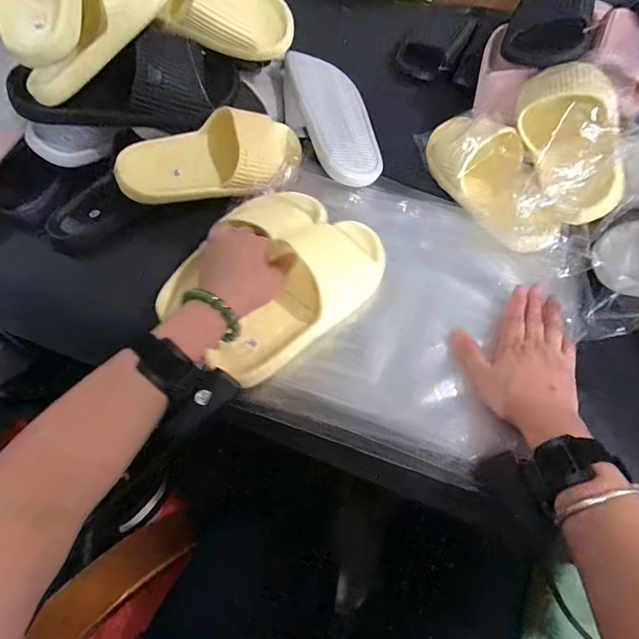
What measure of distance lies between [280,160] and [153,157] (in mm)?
163

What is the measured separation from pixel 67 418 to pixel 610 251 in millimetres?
551

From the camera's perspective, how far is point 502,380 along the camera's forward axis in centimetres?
38.9

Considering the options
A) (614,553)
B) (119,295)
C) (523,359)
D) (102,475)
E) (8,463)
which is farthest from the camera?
(119,295)

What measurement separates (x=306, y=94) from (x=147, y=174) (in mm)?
259

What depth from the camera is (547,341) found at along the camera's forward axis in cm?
41.6

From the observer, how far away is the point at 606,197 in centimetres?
43.6

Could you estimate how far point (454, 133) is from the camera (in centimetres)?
55.6

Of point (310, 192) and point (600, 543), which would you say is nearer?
point (600, 543)

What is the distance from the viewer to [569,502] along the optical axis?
0.988ft

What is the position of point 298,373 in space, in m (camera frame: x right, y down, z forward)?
(-0.022, 0.058, 0.437)

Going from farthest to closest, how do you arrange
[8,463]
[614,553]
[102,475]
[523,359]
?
[523,359] → [102,475] → [8,463] → [614,553]

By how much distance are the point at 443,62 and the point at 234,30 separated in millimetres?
380

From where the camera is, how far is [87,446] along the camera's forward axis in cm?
32.5

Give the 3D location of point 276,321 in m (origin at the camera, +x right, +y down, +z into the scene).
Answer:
(-0.047, 0.002, 0.443)

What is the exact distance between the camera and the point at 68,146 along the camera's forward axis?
546mm

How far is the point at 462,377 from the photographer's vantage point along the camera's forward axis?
41.2cm

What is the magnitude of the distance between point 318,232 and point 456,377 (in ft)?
0.731

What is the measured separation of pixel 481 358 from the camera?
1.349ft

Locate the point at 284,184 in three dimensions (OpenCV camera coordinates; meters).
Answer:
(-0.049, -0.190, 0.564)

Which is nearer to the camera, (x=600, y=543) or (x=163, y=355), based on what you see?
(x=600, y=543)

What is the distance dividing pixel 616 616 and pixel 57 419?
406 mm

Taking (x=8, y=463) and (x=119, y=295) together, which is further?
(x=119, y=295)
